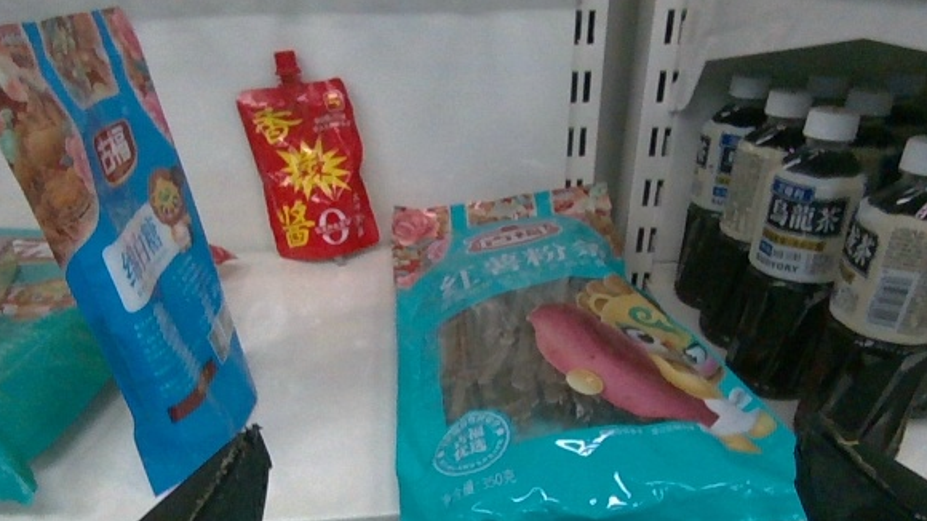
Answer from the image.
- Measure longest side of the red pouch at (309, 178). Reply in plain English.
- Roughly 6.9 inches.
- Determine the distance from the teal snack bag at (568, 377) to the red pouch at (309, 178). Reply in plain English.
- Close to 12.8 inches.
- For my lab report, what is the width of the red pouch at (309, 178)? Reply in plain English.
- About 3.6 inches, judging by the image.
- Can you see whether the red pouch at (309, 178) or the blue bag at (138, 250) is farther from the camera? Reply in plain English.
- The red pouch lies farther out.
- Say how far the blue bag at (138, 250) is from the snack shelf at (330, 377). Reply in plain English.
- It comes to 6.2 inches.
